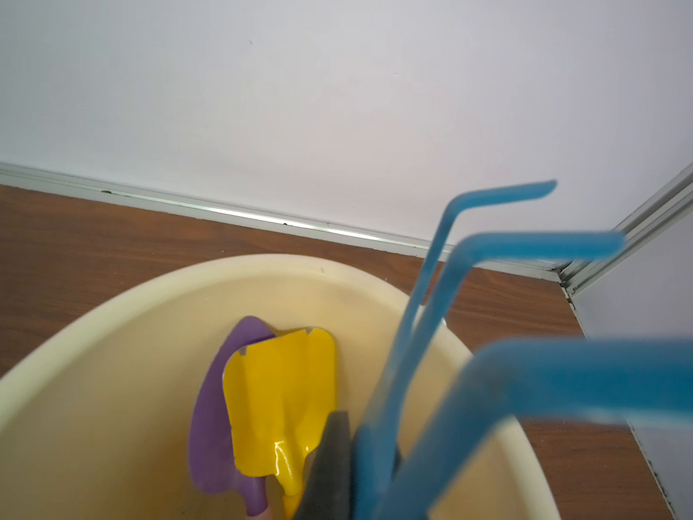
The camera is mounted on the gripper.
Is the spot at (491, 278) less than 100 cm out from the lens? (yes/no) yes
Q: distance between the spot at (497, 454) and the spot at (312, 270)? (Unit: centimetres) roughly 12.1 cm
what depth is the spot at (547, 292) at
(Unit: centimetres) roughly 49.6 cm
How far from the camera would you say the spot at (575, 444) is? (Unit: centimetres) roughly 34.4 cm
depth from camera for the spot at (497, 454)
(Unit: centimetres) roughly 13.6 cm
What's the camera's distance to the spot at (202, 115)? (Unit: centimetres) roughly 33.2 cm
